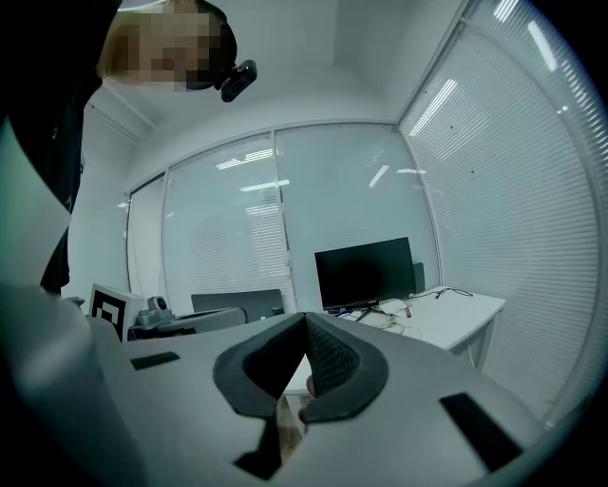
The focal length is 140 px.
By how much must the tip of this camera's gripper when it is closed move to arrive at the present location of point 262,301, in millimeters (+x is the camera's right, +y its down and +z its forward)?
(-297, 375, 869)

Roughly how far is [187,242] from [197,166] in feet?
2.546

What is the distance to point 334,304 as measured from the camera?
2.728 feet

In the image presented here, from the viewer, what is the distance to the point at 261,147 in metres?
1.139

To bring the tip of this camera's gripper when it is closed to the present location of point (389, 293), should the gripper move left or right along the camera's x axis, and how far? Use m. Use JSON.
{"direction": "right", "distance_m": 0.537}

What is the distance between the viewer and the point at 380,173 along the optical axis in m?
1.050

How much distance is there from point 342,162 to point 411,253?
93.1 centimetres

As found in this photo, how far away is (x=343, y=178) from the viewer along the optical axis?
1067 mm

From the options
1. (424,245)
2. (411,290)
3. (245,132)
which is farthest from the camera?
(245,132)

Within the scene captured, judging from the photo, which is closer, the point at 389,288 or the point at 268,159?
the point at 389,288

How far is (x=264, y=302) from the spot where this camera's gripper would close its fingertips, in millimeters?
991

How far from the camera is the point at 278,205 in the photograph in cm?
107.3

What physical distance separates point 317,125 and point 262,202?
898 mm

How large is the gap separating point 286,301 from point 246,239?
0.567m

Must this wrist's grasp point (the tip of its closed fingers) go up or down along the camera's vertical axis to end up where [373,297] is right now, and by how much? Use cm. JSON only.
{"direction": "down", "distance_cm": 28.6}

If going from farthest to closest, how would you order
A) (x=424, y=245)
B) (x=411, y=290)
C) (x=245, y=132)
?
1. (x=245, y=132)
2. (x=424, y=245)
3. (x=411, y=290)

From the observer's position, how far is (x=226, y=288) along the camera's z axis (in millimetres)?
1040

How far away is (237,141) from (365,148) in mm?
1193

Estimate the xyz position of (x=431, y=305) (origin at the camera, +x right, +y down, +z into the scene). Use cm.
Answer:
(81.3, 40.7, 69.1)

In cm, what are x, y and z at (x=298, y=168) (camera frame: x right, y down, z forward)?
(-4.7, -60.3, 110.0)

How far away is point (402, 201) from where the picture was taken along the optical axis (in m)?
1.019

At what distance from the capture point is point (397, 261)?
31.50 inches

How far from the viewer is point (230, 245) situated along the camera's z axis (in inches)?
42.19

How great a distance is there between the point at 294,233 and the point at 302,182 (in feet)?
1.374

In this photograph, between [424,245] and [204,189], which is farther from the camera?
[204,189]

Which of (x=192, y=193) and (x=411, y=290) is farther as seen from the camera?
(x=192, y=193)

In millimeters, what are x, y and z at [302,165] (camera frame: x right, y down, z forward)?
(-16, -639, 1101)
